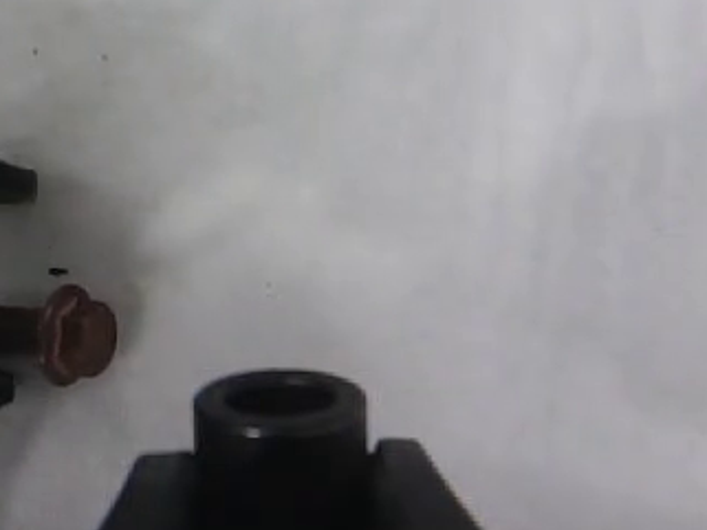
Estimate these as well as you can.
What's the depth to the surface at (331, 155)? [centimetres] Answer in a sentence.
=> The distance from the camera to the surface at (331, 155) is 22 centimetres.
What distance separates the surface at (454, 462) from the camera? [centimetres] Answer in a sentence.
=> The z-distance from the camera to the surface at (454, 462) is 22 centimetres.
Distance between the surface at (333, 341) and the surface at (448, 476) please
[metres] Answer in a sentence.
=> The actual distance between the surface at (333, 341) and the surface at (448, 476) is close to 0.03 metres.
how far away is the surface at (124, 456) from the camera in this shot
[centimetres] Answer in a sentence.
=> The surface at (124, 456) is at a depth of 23 centimetres.
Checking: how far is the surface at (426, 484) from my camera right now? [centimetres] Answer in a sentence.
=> From the viewpoint of this photo, the surface at (426, 484) is 11 centimetres away.
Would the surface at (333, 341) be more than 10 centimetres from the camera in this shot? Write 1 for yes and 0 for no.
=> 1
